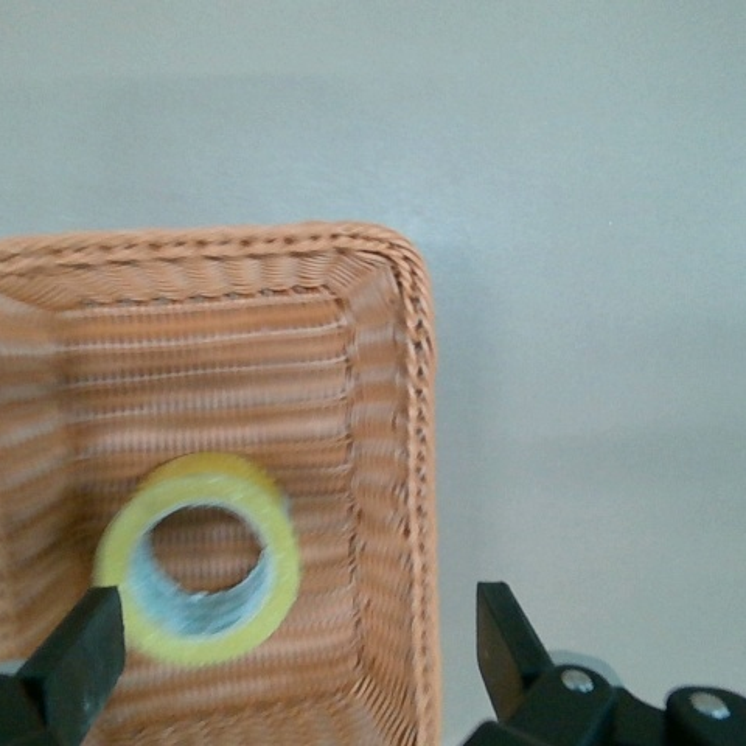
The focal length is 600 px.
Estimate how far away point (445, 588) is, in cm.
40.9
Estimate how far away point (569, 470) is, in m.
0.410
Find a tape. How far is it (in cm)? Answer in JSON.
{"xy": [182, 628], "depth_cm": 34.4}
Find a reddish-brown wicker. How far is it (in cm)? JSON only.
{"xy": [112, 353], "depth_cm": 35.5}
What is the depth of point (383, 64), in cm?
36.1
